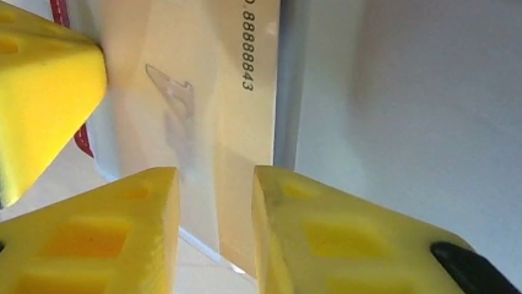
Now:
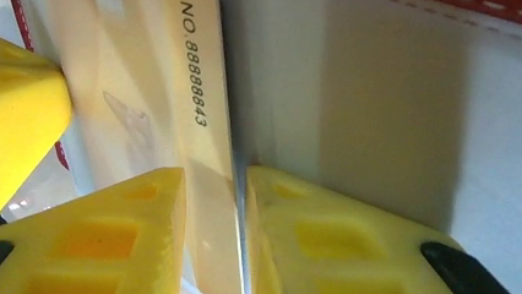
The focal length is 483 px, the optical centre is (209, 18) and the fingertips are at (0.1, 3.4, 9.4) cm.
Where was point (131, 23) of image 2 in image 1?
out of view
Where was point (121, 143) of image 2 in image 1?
[158, 114]
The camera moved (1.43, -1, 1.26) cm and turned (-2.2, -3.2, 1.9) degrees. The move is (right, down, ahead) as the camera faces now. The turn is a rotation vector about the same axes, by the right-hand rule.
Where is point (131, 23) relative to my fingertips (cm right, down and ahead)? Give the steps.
Same point in image 1: out of view, so can't triangulate
Depth ≈ 9.1 cm
Right of the camera = (x − centre x) × depth ÷ focal length = (131 − 209) × 9.1 ÷ 483 = -1.5 cm
Down from the camera = (y − centre y) × depth ÷ focal length = (23 − 18) × 9.1 ÷ 483 = 0.1 cm
Offset = (right, down, depth) − fingertips = (-1.5, 0.1, 9.1) − (0.1, 3.4, 9.4) = (-1.6, -3.3, -0.3) cm
Is that point where the fingertips would close? no
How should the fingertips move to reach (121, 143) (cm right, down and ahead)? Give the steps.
Same point in image 1: (158, 114)
Lens distortion: small
Corrected for the turn = (158, 114) rotated by (2.2, 3.2, -1.9) degrees = (188, 96)
Shift in x = 188 − 121 = 67 px
Pixels from centre = 188 − 209 = -21 px
Depth = (focal length × move right − pixels from centre × move ahead) ÷ shift = (483 × 1.43 − (-21) × 1.26) ÷ 67 = (690.69 − (-26.46)) ÷ 67 = 717.15 ÷ 67 = 10.7 cm
Right of the camera = (x − centre x) × depth ÷ focal length = (121 − 209) × 10.7 ÷ 483 = -1.9 cm
Down from the camera = (y − centre y) × depth ÷ focal length = (143 − 18) × 10.7 ÷ 483 = 2.8 cm
Offset = (right, down, depth) − fingertips = (-1.9, 2.8, 10.7) − (0.1, 3.4, 9.4) = (-2.0, -0.6, 1.3) cm
Is that point where the fingertips would close? maybe
